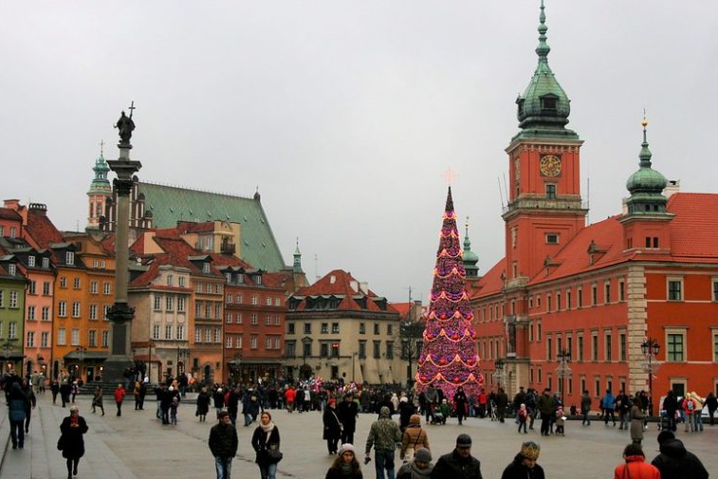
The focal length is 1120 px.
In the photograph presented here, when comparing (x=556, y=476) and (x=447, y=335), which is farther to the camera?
(x=447, y=335)

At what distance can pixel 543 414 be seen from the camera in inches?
1405

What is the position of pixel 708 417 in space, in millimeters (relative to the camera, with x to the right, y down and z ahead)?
(14504, 7410, 46465)

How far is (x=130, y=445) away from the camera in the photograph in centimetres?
2923

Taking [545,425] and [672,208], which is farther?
[672,208]

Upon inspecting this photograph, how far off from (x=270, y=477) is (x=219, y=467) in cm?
130

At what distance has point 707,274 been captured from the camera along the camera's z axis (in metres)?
62.3

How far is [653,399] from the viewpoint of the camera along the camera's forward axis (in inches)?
2414

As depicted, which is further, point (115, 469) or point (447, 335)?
point (447, 335)

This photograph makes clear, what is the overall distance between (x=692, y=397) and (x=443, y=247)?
109 feet

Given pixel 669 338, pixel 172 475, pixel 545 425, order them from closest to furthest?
1. pixel 172 475
2. pixel 545 425
3. pixel 669 338

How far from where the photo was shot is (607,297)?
2648 inches

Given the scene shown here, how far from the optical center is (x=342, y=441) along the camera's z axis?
90.6 feet

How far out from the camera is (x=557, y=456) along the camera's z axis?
27.2 m

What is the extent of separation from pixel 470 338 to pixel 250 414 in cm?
3075

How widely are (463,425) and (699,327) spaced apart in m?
24.3

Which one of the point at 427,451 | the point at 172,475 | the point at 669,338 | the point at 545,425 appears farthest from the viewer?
the point at 669,338

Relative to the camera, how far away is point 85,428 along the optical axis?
20.9 metres

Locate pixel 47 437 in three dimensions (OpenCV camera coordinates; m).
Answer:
(-8.42, 5.36, 30.24)

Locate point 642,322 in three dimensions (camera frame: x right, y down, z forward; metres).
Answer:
(15.73, 4.63, 62.03)

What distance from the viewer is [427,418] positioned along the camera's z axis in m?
43.8

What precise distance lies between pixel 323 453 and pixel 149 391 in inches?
1494

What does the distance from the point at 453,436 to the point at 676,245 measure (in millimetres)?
33370
